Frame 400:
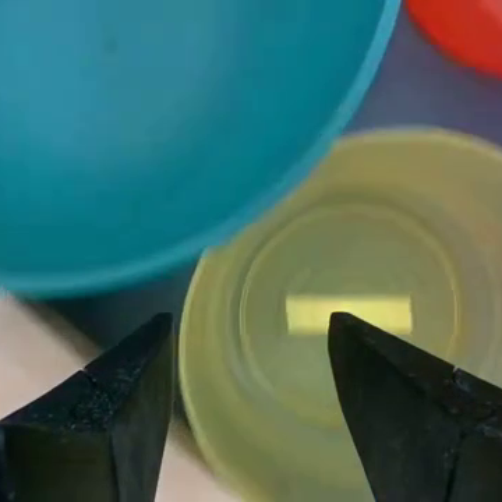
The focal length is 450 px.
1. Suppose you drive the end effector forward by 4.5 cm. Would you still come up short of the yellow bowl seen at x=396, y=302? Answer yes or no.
no
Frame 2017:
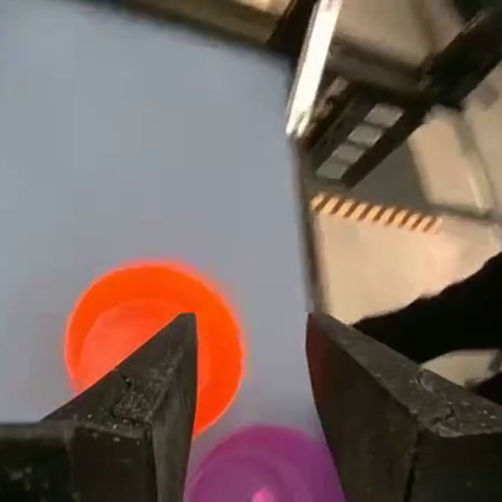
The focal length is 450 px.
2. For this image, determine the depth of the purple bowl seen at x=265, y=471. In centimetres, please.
~30.1 cm
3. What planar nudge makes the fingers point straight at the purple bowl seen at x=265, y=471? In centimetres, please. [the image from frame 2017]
right: 2.5 cm, down: 18.3 cm
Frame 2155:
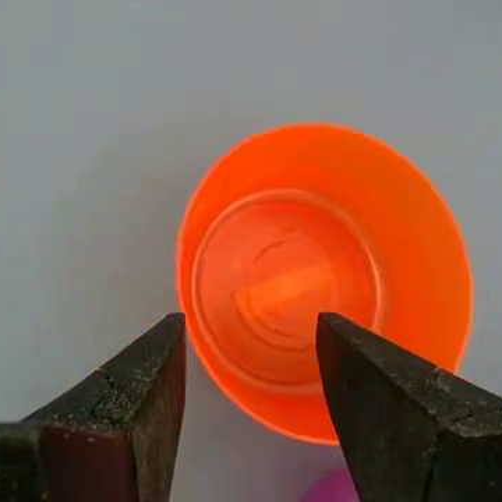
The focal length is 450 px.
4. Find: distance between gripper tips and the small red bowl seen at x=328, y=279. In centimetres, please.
~9.5 cm
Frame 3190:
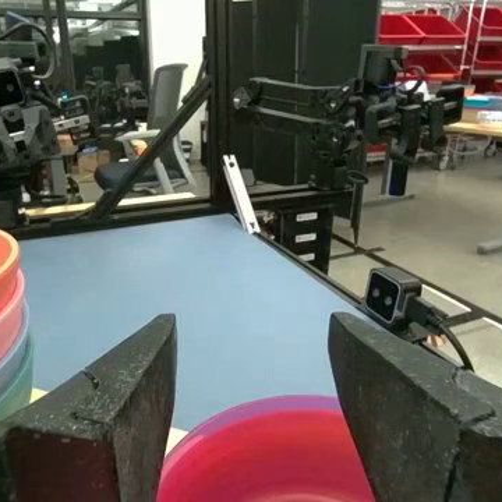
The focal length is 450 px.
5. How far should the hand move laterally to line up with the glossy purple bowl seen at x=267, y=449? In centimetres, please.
right: 1.2 cm
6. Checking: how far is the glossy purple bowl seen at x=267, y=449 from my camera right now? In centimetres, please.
~18.0 cm
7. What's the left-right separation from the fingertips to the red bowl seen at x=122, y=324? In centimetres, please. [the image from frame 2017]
left: 7.5 cm
